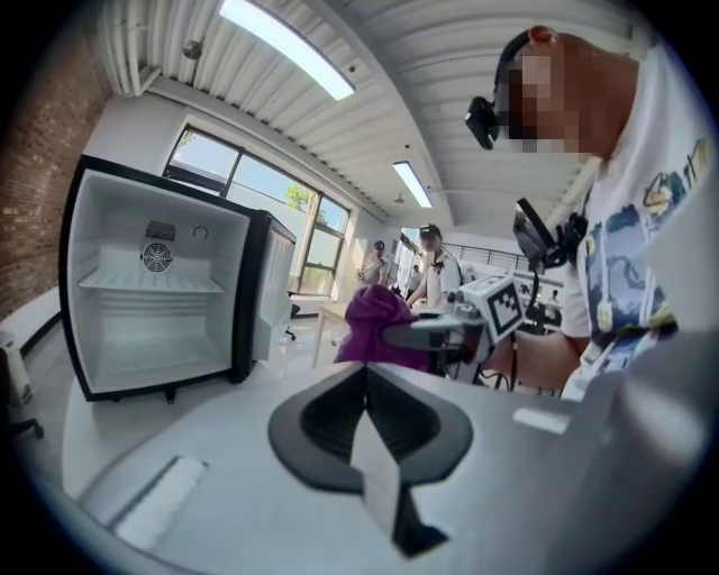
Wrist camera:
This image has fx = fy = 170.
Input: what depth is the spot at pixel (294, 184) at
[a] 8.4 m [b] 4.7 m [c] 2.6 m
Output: [c]
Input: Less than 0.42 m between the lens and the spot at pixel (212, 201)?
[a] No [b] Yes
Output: [b]
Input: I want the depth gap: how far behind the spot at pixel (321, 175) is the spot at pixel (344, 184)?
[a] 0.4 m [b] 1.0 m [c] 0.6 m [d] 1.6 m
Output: [a]
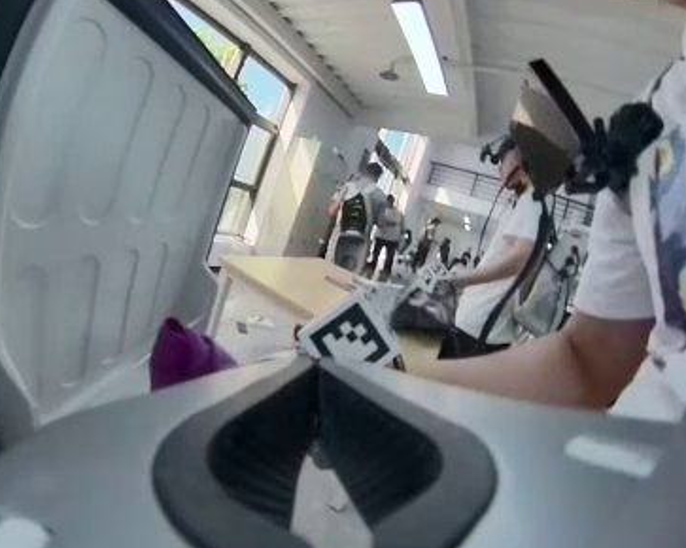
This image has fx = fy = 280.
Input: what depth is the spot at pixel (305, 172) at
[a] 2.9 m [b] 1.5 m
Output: [a]
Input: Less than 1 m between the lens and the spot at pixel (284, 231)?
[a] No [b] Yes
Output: [a]
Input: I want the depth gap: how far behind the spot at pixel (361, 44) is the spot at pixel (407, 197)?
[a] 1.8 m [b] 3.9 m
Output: [a]
